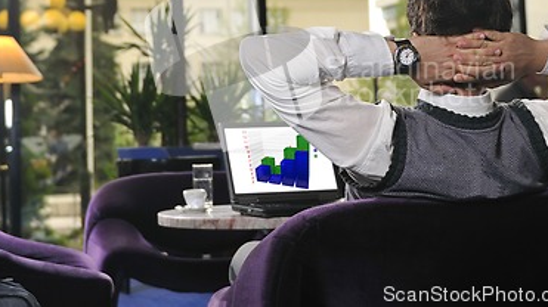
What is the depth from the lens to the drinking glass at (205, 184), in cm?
414.1
